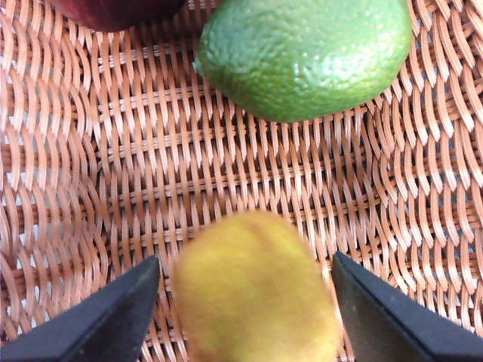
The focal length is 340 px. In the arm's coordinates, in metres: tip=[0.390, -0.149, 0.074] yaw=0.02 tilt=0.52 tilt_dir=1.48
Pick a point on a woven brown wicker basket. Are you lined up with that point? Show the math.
Woven brown wicker basket: at (126, 154)
Where the gripper would land: (249, 263)
Gap right in the picture ≈ -0.056 m
Gap up in the picture ≈ 0.048 m
Picture right, in the arm's axes = (cos(yaw), sin(yaw)) = (cos(0.02), sin(0.02)) = (1.000, 0.020)
Picture up, in the arm's axes = (-sin(yaw), cos(yaw)) = (-0.020, 1.000)
Move = gap right × picture right + gap up × picture up = -0.056 × (1.000, 0.020) + 0.048 × (-0.020, 1.000) = (-0.057, 0.047) m
Target = tip + move = (0.390, -0.149) + (-0.057, 0.047) = (0.333, -0.102) m
Length of the move = √((-0.057)² + 0.047²) = 0.074 m
Lined up (within 0.02 m)? 0.074 ≥ 0.02, so no
